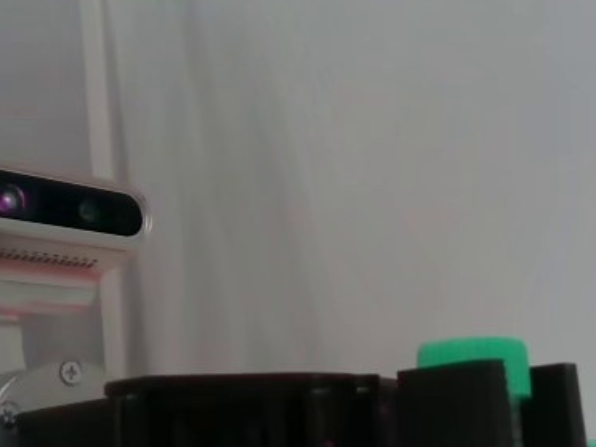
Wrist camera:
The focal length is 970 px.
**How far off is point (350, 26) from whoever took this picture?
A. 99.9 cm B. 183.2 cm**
A

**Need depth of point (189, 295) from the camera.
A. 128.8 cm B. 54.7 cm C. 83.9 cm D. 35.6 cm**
A

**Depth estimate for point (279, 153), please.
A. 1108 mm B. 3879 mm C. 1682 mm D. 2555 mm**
A

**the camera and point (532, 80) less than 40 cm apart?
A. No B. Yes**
A

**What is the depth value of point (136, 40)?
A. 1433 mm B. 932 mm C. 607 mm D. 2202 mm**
A

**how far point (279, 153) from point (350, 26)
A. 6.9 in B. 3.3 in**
A

